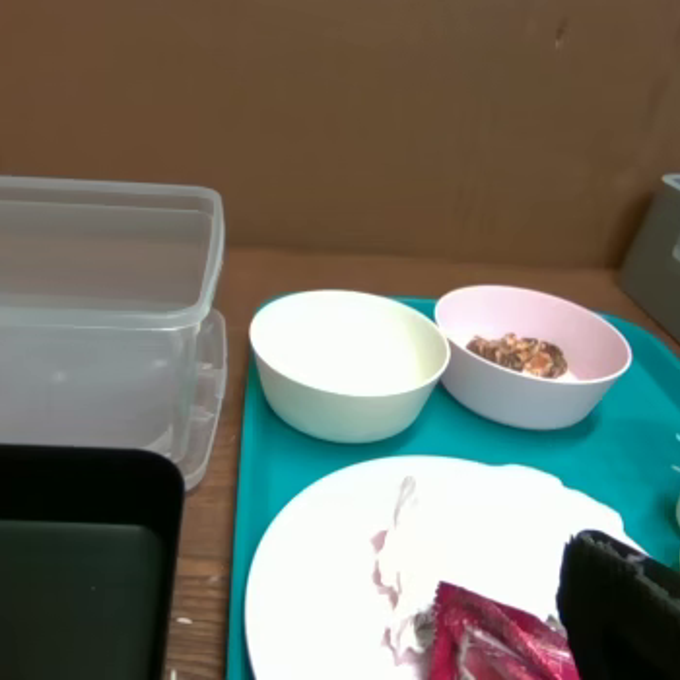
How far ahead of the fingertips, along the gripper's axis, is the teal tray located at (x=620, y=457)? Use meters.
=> 0.229 m or so.
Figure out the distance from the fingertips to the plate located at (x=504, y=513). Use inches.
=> Approximately 9.8 in.
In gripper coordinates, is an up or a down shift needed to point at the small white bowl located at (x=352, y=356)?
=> Shift down.
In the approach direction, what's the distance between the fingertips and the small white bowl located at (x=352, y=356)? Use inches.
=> Estimated 12.1 in.
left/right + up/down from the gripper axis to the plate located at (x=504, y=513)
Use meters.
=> In the gripper frame, pointing the fingers straight at the plate located at (x=504, y=513) calls for a shift of 0.119 m right and 0.143 m down.
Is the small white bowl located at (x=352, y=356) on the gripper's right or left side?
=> Right, no doubt.
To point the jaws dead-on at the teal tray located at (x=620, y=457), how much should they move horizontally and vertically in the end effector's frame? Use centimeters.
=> Move the gripper 21.2 cm right and 15.7 cm down.
